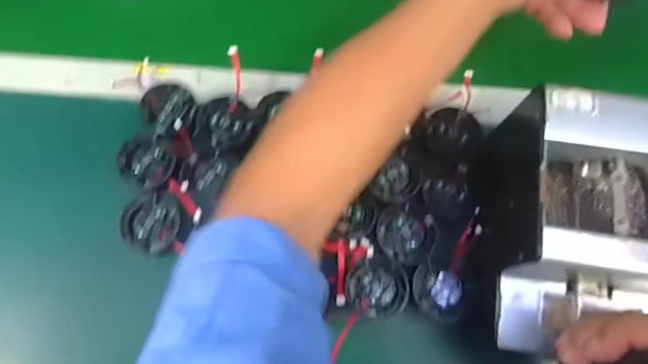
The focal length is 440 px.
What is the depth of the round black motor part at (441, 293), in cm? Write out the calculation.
Opposite edges: (436, 266), (436, 321)
Physical span ≈ 4.7 cm
Span in pixels = 321 - 266 = 55 px
Distance = focal length * physical span / span in pixels = 440 * 4.7 / 55 = 37.6 cm
